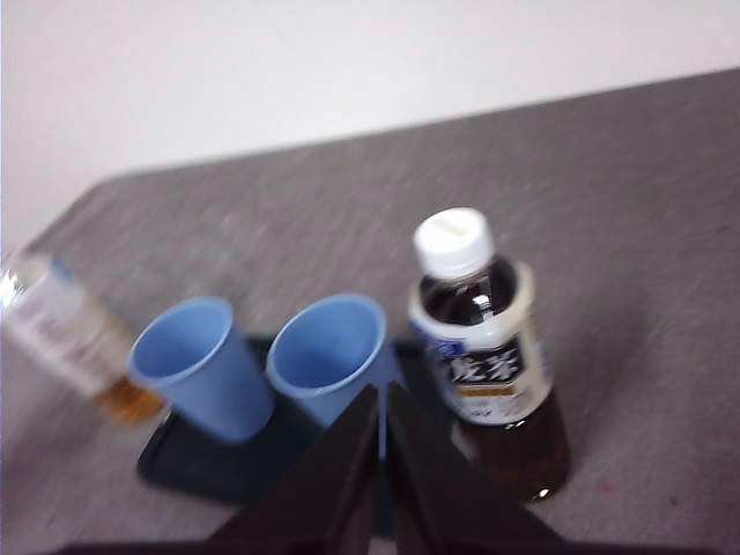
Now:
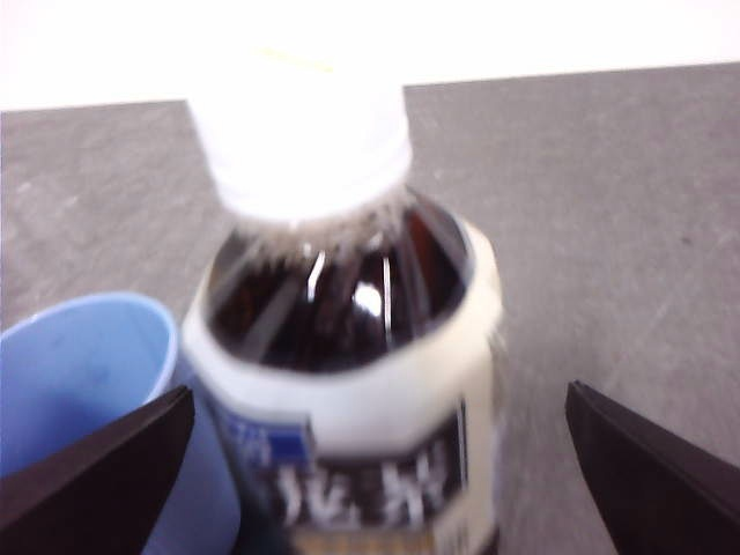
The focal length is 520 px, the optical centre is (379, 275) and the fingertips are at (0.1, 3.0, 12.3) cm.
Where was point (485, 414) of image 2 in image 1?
[530, 337]
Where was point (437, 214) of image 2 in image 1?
[505, 265]
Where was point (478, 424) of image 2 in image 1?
[527, 341]
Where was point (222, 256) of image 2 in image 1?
[423, 285]
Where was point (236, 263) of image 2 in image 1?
[430, 289]
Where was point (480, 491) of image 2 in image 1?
[532, 369]
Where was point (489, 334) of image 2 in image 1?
[528, 307]
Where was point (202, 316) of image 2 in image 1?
[420, 307]
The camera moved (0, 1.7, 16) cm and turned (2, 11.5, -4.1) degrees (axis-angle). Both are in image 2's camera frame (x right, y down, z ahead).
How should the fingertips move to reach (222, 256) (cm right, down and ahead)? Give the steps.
Same point in image 1: (423, 285)
Lens distortion: small
With the camera's turn undone = (423, 285) rotated by (-2, -11.5, 4.1) degrees = (317, 303)
Shift in x = 317 - 222 = 95 px
Pixels from centre = 317 - 379 = -62 px
Depth = (focal length * move right - pixels from centre * move ahead) / shift = (520 * 0 - (-62) * 16) / 95 = (0 - (-992)) / 95 = 992 / 95 = 10.4 cm
Right of the camera = (x - centre x) * depth / focal length = (222 - 379) * 10.4 / 520 = -3.1 cm
Down from the camera = (y - centre y) * depth / focal length = (256 - 275) * 10.4 / 520 = -0.4 cm
From the fingertips = (right, down, depth) - fingertips = (-3.1, -0.4, 10.4) - (0.1, 3.0, 12.3) = (-3.2, -3.4, -1.9) cm
Between the fingers? no
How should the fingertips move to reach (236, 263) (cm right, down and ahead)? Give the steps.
Same point in image 1: (430, 289)
Lens distortion: small
With the camera's turn undone = (430, 289) rotated by (-2, -11.5, 4.1) degrees = (324, 307)
Shift in x = 324 - 236 = 88 px
Pixels from centre = 324 - 379 = -55 px
Depth = (focal length * move right - pixels from centre * move ahead) / shift = (520 * 0 - (-55) * 16) / 88 = (0 - (-880)) / 88 = 880 / 88 = 10.0 cm
Right of the camera = (x - centre x) * depth / focal length = (236 - 379) * 10.0 / 520 = -2.8 cm
Down from the camera = (y - centre y) * depth / focal length = (263 - 275) * 10.0 / 520 = -0.2 cm
From the fingertips = (right, down, depth) - fingertips = (-2.8, -0.2, 10.0) - (0.1, 3.0, 12.3) = (-2.9, -3.2, -2.3) cm
Between the fingers? no
